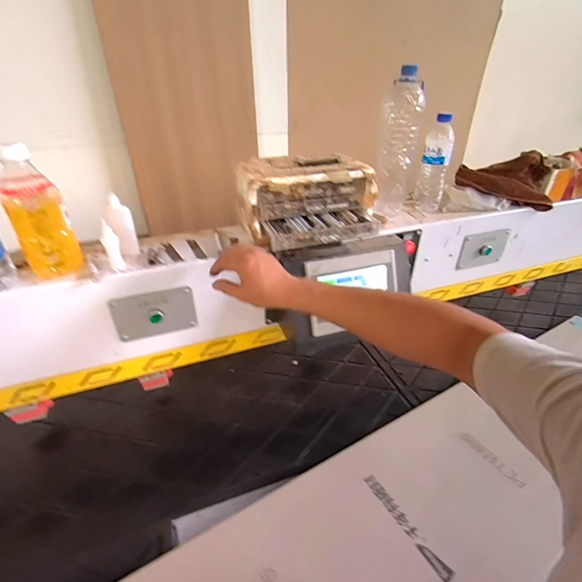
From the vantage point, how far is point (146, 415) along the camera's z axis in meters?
0.93

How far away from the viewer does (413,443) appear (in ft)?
2.72

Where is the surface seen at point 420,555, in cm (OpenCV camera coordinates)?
(23.8, 48.4, 63.9)

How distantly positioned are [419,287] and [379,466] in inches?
17.69

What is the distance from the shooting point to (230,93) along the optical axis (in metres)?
1.57

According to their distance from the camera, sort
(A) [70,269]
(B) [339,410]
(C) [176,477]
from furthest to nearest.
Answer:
(B) [339,410] > (C) [176,477] > (A) [70,269]

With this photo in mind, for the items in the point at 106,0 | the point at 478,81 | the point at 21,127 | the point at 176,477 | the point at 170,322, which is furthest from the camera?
the point at 478,81

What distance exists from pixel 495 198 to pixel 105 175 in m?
1.59

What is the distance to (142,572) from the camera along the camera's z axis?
62.0cm

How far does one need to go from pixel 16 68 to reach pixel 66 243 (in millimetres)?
1303

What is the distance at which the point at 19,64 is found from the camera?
53.48 inches

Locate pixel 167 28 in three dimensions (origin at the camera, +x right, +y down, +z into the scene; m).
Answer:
(-0.476, -1.011, 1.339)

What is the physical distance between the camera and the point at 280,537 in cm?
66.2

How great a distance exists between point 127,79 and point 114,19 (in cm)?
19.2

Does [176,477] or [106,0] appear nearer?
[176,477]

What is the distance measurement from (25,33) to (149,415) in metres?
1.49

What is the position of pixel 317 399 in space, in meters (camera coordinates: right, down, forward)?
(0.072, 0.297, 0.953)

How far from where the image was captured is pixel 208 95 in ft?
5.02

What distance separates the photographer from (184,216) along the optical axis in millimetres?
1705

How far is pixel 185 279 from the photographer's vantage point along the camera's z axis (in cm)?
67.1

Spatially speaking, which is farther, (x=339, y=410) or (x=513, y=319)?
(x=513, y=319)

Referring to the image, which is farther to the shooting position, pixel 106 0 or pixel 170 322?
pixel 106 0

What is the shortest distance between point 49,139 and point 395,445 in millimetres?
1794
